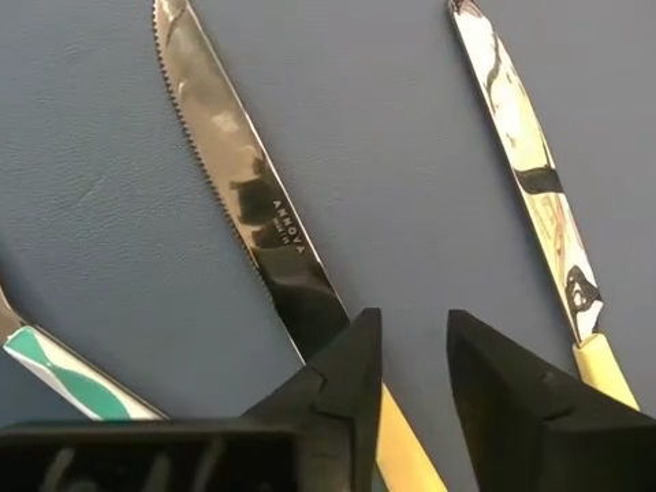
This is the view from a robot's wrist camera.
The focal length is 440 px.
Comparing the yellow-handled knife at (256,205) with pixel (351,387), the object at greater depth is the yellow-handled knife at (256,205).
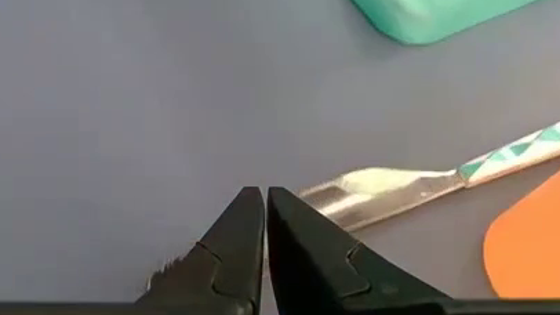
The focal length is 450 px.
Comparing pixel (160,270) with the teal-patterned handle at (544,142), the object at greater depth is the teal-patterned handle at (544,142).
